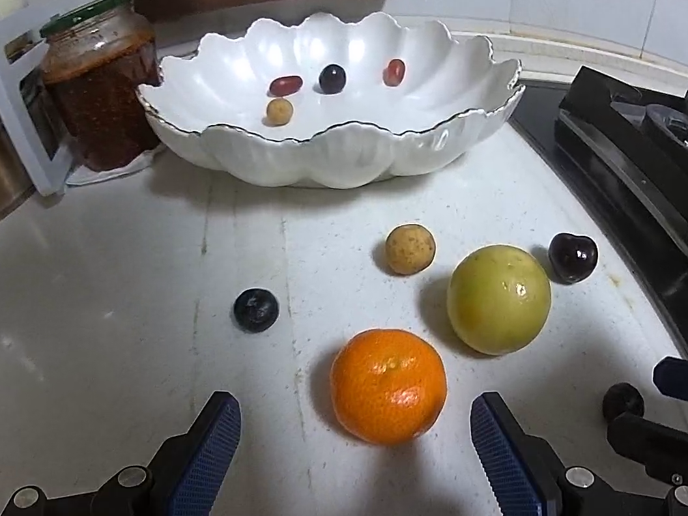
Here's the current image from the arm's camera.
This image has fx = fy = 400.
(1) The tan fruit located at column 410, row 248 remains still. In the picture, must the scalloped white bowl located at column 333, row 157 travel down or up to get to it?
Solution: Down
(2) In the photo, is the blueberry further right or further left than the orange located at column 388, row 395?
Solution: Left
(3) Does the blueberry have a width smaller than 42 mm? Yes or no?
Solution: Yes
(4) is the tan fruit located at column 410, row 248 less than 13 mm across
Yes or no?
Solution: No
(5) Is the tan fruit located at column 410, row 248 to the left or right of the blueberry in the image?
Solution: Right
(6) The tan fruit located at column 410, row 248 doesn't move, so does the orange located at column 388, row 395 have to travel farther from the camera or closer to the camera to get to it?
Solution: Farther
(7) To get the scalloped white bowl located at column 333, row 157 onto the blueberry, is the required image direction down or up?
Solution: Down
(8) To bring the orange located at column 388, row 395 over to the blueberry, does the robot need to move it down or up in the image?
Solution: Up
